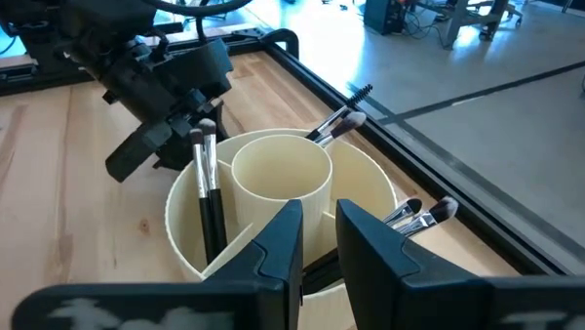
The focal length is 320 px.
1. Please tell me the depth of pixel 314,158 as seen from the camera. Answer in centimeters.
21.5
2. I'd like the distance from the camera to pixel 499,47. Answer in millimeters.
2993
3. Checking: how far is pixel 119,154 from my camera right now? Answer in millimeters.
245
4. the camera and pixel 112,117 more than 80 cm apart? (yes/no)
no
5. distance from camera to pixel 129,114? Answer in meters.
0.457
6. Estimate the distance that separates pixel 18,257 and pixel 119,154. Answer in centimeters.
14.1
